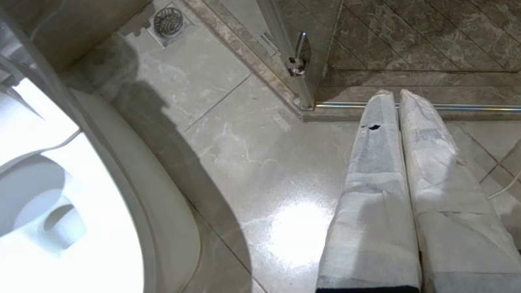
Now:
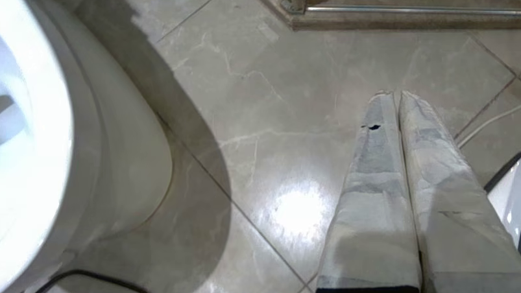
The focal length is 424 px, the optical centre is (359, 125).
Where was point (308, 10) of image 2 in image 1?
[317, 106]
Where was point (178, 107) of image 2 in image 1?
[204, 192]
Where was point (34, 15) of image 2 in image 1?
[109, 170]
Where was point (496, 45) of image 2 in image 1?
[481, 135]
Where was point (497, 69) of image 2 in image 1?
[482, 157]
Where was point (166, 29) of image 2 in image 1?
[192, 119]
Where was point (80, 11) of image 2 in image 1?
[116, 102]
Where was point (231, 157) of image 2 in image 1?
[251, 237]
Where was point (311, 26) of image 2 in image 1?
[319, 119]
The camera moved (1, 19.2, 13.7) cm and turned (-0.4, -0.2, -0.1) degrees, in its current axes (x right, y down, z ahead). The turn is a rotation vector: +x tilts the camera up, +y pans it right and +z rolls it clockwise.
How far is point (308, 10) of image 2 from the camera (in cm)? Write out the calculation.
In image 1: (317, 106)
Lens distortion: small
Without the rotation = (317, 106) rotated by (0.4, 0.2, 0.1) degrees = (319, 103)
Parallax in y = 103 - 10 = 93 px
Pixels from centre = 103 - 125 = -22 px
Depth = (focal length * move down - pixels from centre * move ahead) / parallax = (424 * 19.2 - (-22) * 13.7) / 93 = (8140.8 - (-301.4)) / 93 = 8442.2 / 93 = 90.8 cm
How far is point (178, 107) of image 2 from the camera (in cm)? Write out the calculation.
In image 1: (204, 192)
Lens distortion: small
Without the rotation = (204, 192) rotated by (0.4, 0.2, 0.1) degrees = (206, 189)
Parallax in y = 189 - 107 = 82 px
Pixels from centre = 189 - 125 = 64 px
Depth = (focal length * move down - pixels from centre * move ahead) / parallax = (424 * 19.2 - 64 * 13.7) / 82 = (8140.8 - 876.8) / 82 = 7264 / 82 = 88.6 cm
